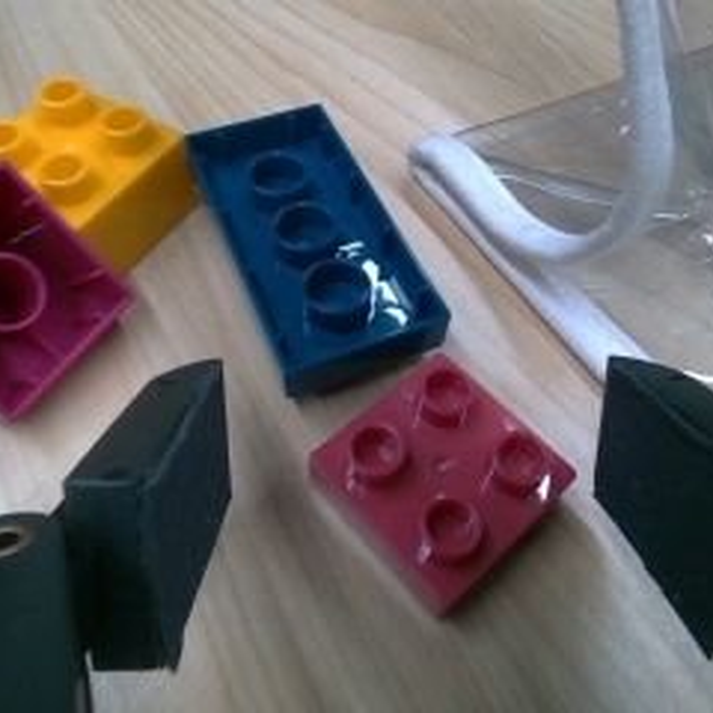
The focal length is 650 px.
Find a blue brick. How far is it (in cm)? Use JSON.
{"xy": [316, 248], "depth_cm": 12.2}
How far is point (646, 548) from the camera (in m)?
0.081
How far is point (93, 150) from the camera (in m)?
0.125
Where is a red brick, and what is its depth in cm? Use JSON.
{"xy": [444, 479], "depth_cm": 10.2}
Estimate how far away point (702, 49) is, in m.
0.182
